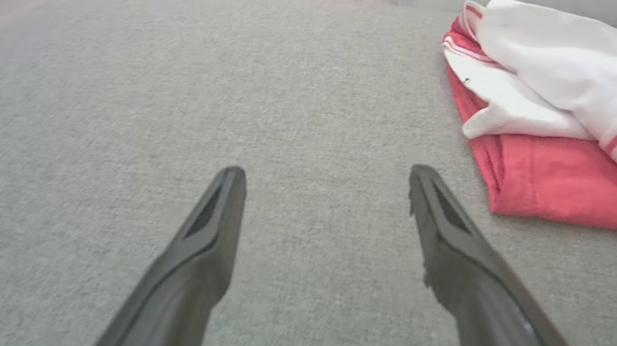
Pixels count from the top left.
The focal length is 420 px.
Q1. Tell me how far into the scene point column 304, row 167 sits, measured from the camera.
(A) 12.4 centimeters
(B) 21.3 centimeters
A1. B

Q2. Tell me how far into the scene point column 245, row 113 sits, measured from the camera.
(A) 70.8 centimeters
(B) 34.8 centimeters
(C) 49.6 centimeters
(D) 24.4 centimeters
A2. D

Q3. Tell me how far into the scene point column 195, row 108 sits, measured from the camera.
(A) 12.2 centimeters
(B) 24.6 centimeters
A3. B

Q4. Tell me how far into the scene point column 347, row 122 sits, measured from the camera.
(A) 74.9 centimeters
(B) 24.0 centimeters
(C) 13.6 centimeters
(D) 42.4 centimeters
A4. B

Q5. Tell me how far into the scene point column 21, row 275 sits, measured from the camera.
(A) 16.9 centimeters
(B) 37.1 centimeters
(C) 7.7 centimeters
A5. A

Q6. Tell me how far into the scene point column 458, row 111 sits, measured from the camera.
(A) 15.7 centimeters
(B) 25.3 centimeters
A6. B

